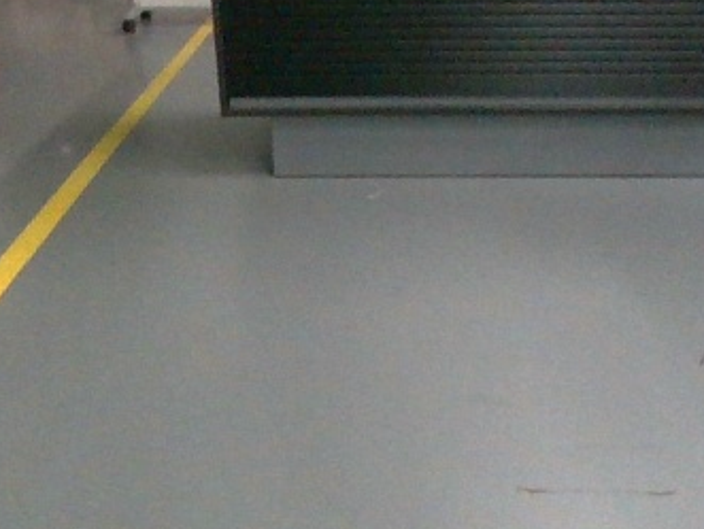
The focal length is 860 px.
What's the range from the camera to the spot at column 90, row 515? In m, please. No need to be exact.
around 0.91 m
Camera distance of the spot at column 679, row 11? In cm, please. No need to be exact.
around 166 cm
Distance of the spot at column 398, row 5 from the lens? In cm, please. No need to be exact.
around 166 cm
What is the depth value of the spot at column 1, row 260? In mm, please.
around 1493 mm
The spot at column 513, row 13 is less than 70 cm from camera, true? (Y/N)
N
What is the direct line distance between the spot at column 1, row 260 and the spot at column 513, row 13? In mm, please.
around 1038 mm
